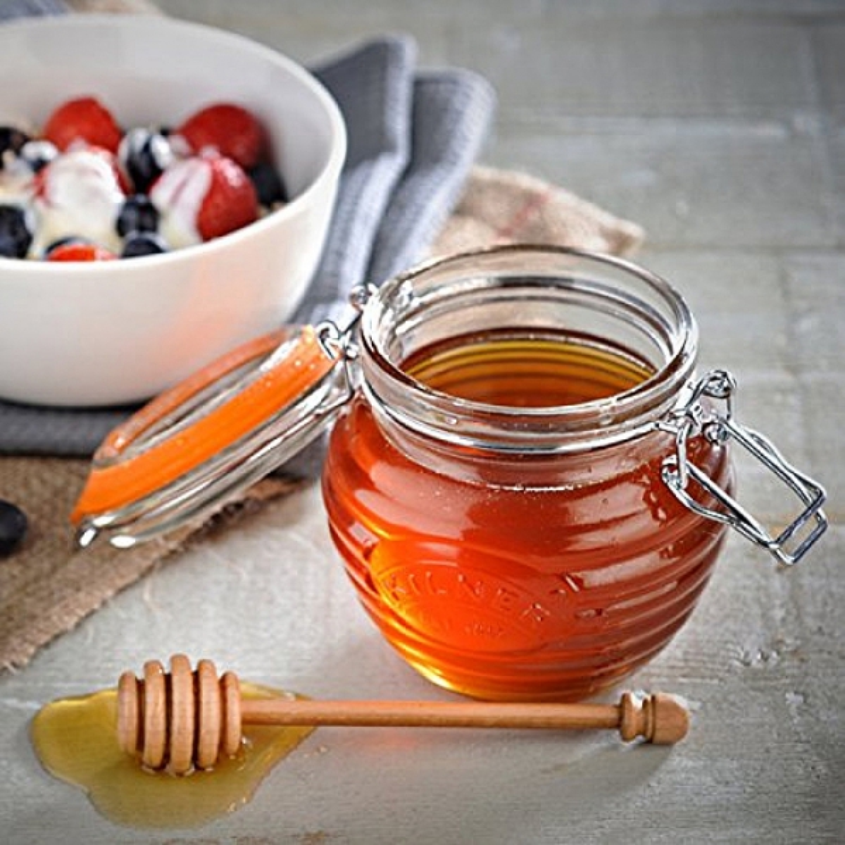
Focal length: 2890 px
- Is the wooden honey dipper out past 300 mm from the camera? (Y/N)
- Y.
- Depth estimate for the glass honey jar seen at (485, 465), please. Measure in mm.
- That's 706 mm.
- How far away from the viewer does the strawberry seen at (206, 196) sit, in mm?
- I'd estimate 867 mm.
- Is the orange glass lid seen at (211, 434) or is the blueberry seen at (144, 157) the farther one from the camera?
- The blueberry is further away.
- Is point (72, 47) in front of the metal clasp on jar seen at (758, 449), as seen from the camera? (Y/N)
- N.
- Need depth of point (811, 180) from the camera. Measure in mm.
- The camera is 1003 mm from point (811, 180).
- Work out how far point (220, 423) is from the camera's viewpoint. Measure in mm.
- The camera is 744 mm from point (220, 423).
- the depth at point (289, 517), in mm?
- The depth is 831 mm.
